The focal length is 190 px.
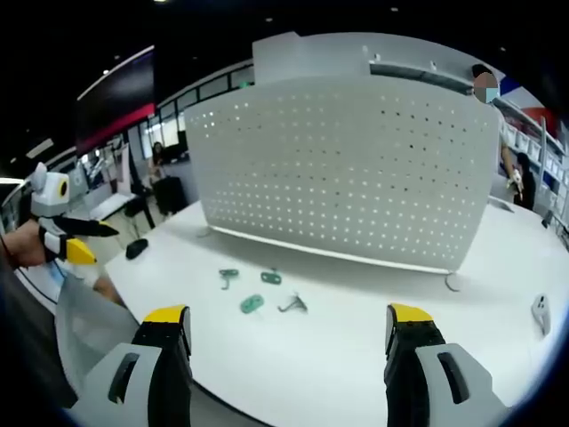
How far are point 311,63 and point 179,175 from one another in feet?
8.44

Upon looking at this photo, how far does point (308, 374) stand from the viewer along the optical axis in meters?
0.20

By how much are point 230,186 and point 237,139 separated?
12.3cm

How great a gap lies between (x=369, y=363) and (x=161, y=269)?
1.636 ft

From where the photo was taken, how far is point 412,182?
273 mm

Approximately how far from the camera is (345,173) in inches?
12.65

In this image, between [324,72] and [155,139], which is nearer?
[324,72]

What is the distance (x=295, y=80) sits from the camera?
0.27 meters

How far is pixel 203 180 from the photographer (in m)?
0.48

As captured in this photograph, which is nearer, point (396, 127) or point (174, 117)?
point (396, 127)

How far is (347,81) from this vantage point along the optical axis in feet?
0.78

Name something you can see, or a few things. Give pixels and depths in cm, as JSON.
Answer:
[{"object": "white perforated mounting plate", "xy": [356, 169], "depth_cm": 30.9}, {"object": "white table", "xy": [356, 365], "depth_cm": 19.8}, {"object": "grey metal hook", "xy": [293, 305], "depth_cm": 31.2}]

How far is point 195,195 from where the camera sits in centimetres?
250.8

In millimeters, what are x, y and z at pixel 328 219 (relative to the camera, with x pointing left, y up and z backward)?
(-83, 2, -381)

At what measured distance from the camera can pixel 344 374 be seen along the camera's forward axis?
18.9 centimetres

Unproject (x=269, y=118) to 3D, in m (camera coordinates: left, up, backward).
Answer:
(0.035, 0.195, -0.324)

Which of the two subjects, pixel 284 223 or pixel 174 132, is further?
pixel 174 132

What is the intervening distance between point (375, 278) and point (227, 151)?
42.9cm
